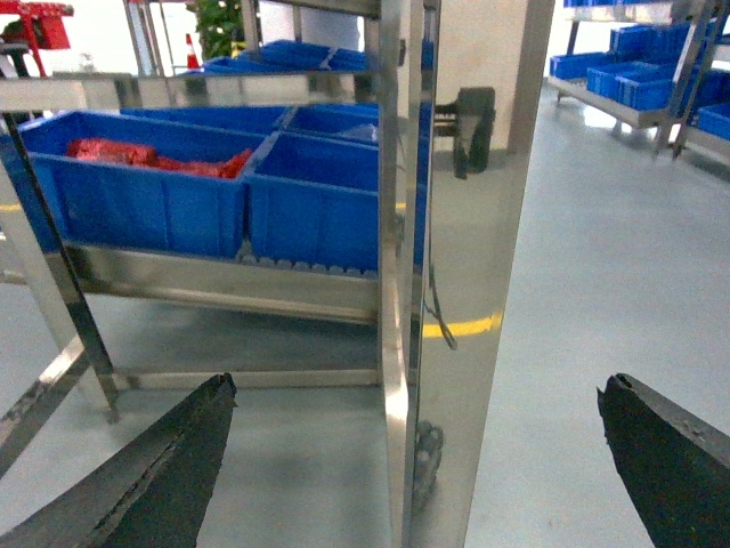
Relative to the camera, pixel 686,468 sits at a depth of 7.5 cm.
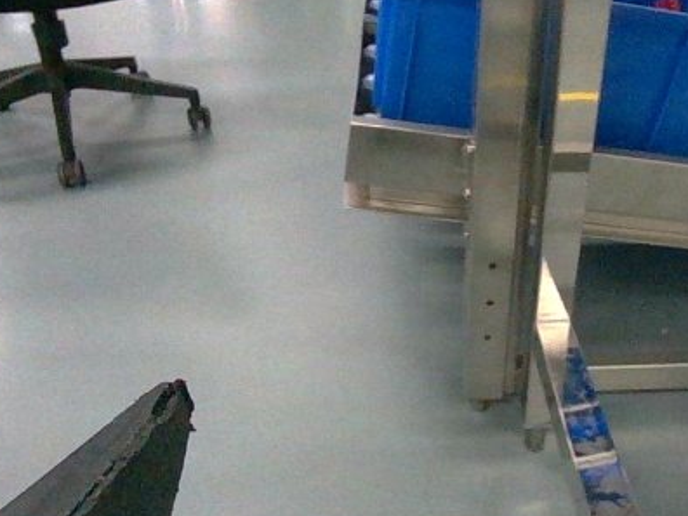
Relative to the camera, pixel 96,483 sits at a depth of 8.1 cm.
